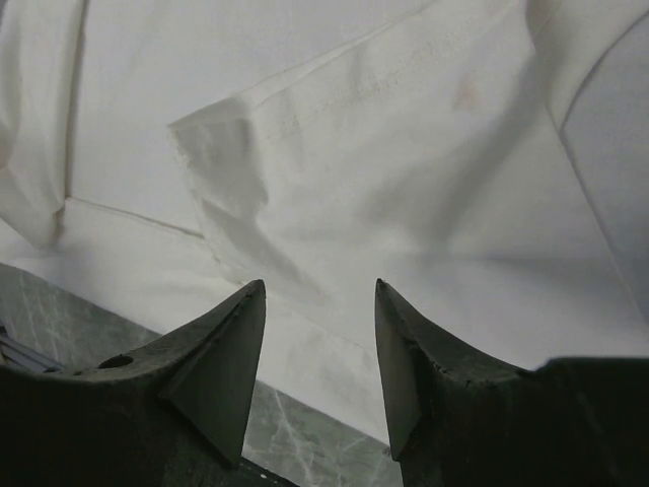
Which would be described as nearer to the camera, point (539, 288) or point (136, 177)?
point (539, 288)

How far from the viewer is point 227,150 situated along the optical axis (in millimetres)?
219

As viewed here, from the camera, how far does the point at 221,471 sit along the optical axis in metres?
0.094

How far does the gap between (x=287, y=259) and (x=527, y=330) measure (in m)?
0.130

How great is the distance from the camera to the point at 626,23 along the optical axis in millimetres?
122

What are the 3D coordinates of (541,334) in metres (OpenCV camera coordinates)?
(0.088, 0.039, 0.167)

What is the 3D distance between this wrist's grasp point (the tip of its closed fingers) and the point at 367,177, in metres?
0.066

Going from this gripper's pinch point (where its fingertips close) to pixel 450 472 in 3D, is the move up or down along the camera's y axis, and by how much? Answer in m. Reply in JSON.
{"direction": "down", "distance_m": 0.018}

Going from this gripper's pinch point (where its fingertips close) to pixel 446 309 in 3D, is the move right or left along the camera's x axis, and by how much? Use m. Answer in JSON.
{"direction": "right", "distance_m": 0.059}

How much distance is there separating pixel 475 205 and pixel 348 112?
7.0 centimetres

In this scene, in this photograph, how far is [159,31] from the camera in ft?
0.761

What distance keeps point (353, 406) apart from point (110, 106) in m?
0.265

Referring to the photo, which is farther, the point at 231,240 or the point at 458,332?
the point at 231,240

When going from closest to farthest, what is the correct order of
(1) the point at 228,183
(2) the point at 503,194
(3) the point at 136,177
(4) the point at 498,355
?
(2) the point at 503,194 < (4) the point at 498,355 < (1) the point at 228,183 < (3) the point at 136,177

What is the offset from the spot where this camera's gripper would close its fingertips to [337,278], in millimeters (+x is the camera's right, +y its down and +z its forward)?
(8, 2, 68)

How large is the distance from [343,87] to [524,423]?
0.167 meters

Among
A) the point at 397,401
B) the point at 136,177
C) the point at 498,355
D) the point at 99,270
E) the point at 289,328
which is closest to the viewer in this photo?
the point at 397,401

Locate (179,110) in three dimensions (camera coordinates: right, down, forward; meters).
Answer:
(-0.094, -0.081, 0.243)

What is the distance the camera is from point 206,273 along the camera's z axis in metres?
0.281

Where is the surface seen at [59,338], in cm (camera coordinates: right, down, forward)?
(-34.7, 12.3, 50.0)

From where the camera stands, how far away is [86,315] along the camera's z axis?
0.428 m

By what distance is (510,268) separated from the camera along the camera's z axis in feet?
0.543

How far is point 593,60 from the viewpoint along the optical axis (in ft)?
0.424

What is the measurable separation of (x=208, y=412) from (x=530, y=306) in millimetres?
137

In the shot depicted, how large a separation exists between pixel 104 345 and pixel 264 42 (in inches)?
14.86

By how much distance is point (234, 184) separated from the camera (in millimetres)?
226
